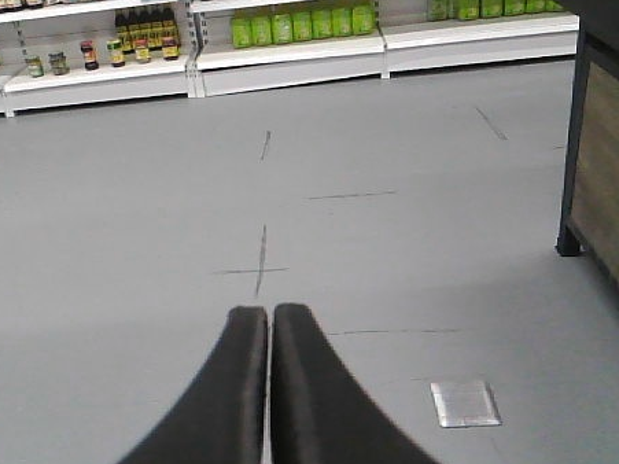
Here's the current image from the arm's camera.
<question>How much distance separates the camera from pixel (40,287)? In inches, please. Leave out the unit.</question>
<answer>74.6</answer>
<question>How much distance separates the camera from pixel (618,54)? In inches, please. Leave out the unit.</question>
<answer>54.4</answer>
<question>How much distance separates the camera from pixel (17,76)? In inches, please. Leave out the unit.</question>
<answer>132.3</answer>
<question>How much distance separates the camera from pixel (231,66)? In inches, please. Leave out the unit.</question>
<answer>125.9</answer>
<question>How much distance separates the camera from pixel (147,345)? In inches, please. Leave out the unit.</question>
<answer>64.4</answer>
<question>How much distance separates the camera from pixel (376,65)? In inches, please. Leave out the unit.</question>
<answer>126.8</answer>
